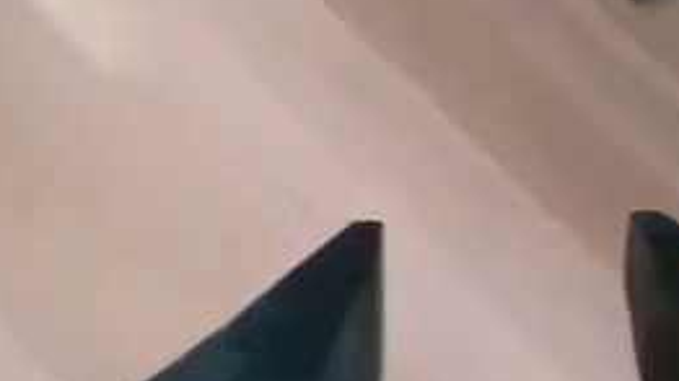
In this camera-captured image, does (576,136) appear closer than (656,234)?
No

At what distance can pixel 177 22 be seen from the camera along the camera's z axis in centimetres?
38.7

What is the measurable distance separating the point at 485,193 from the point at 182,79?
0.470 feet

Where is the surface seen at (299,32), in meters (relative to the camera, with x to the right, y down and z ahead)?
(-0.018, -0.073, 0.386)

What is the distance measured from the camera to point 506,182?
14.56 inches

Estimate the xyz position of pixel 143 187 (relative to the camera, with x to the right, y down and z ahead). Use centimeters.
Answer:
(-8.2, -0.2, 37.0)

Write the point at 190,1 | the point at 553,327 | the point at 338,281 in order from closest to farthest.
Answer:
the point at 338,281, the point at 553,327, the point at 190,1

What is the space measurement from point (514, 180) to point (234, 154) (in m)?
0.123

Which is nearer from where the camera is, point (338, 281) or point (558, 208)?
point (338, 281)

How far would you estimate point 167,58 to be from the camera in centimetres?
38.3

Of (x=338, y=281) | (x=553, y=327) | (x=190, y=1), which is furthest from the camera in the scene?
(x=190, y=1)

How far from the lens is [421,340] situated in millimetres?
355

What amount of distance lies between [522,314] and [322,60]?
5.60 inches

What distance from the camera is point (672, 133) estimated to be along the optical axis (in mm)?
374

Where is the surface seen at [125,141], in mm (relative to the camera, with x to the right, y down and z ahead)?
(-91, -22, 374)

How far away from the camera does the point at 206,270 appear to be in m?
0.362

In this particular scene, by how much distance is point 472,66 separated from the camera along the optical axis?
0.382 m

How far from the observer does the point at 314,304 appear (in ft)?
0.263

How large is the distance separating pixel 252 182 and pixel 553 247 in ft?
0.436

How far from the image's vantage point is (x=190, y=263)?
362mm

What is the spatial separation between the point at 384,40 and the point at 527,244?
11.3 centimetres

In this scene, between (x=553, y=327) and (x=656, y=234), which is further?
(x=553, y=327)

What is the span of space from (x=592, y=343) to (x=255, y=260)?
14.6cm
